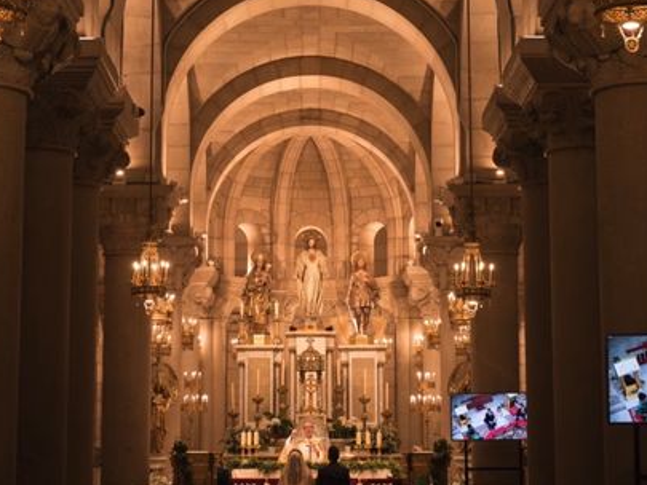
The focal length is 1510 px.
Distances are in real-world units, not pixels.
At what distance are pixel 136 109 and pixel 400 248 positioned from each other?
29.7 meters

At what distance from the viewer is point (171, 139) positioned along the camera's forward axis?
3564cm

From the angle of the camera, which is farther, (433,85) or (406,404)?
(406,404)

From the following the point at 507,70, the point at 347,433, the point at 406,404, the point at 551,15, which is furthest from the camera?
the point at 406,404

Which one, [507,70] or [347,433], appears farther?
[347,433]

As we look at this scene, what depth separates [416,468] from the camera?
1396 inches

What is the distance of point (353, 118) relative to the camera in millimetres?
43880

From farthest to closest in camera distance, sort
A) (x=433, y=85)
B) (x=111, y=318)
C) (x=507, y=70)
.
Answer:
1. (x=433, y=85)
2. (x=111, y=318)
3. (x=507, y=70)

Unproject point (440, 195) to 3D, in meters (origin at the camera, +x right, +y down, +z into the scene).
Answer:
(2.60, -1.05, 33.64)

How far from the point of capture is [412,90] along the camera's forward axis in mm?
36451

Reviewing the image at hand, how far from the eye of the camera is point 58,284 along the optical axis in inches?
701

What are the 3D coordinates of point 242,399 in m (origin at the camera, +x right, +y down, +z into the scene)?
(-2.78, 5.36, 51.38)

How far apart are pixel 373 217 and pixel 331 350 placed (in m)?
5.54

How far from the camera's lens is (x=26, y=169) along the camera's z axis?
17.7 m

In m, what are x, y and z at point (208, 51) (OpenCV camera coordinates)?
(-2.73, -4.53, 35.64)

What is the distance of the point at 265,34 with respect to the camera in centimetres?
3570

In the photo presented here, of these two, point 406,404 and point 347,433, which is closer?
point 347,433

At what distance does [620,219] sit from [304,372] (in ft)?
121

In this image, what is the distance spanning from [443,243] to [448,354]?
11.2 ft

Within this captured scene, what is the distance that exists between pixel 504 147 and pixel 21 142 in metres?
8.74

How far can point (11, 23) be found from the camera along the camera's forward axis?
39.7 ft

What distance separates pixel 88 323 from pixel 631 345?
10.1 m

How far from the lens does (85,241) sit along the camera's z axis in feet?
68.2
